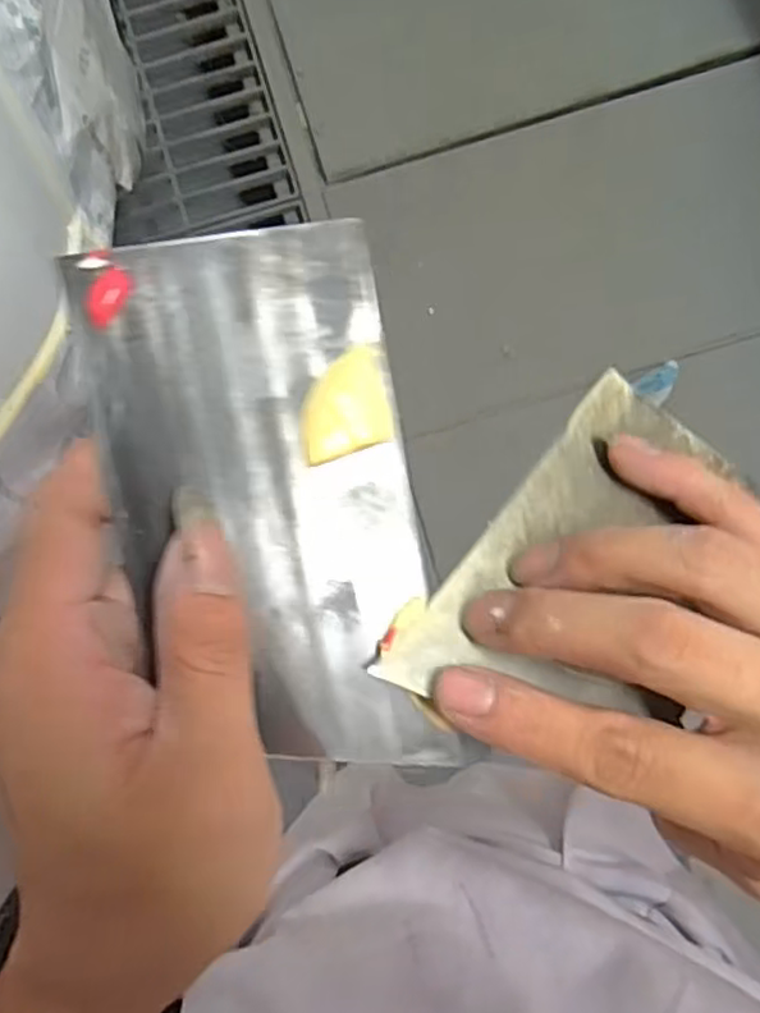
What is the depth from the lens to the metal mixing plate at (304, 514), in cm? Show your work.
Opposite edges: (208, 237), (314, 761)
Real size parallel to the image plane ≈ 13.7 cm
Apparent size = √((314 − 208)² + (761 − 237)²) = 535 px
Focal length ≈ 820 px
Depth = focal length × real size / apparent size = 820 × 13.7 / 535 = 21.0 cm
